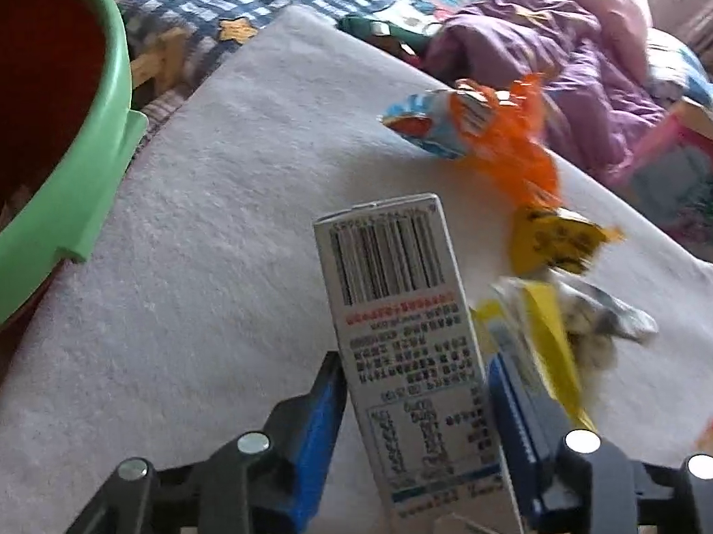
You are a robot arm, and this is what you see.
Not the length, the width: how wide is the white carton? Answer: 3.6 centimeters.
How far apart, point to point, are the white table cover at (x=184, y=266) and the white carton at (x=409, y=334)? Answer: 11.2 centimeters.
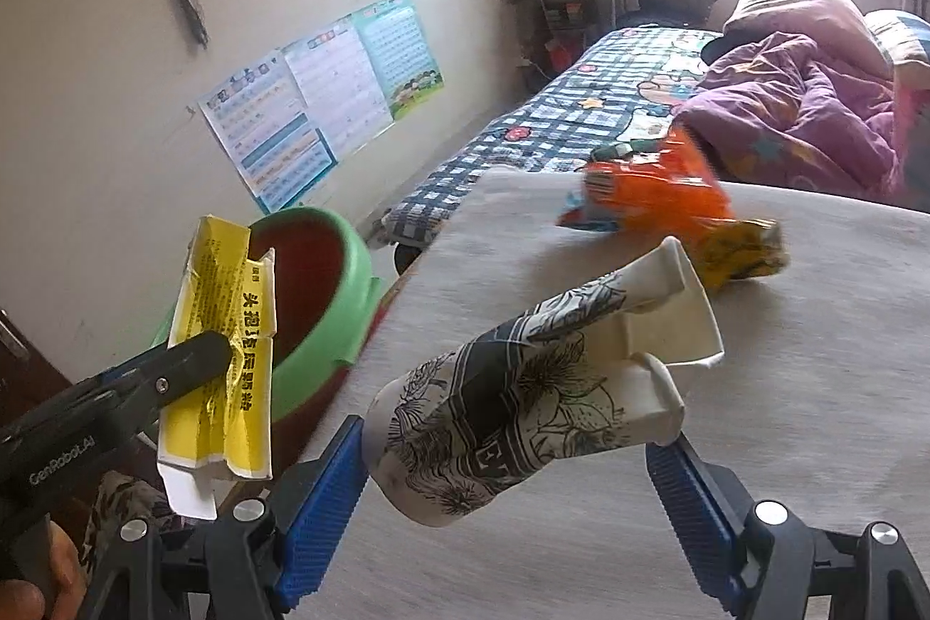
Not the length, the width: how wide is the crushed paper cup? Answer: 3.6 centimeters.
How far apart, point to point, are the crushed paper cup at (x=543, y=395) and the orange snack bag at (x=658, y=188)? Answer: 22.5 centimeters.
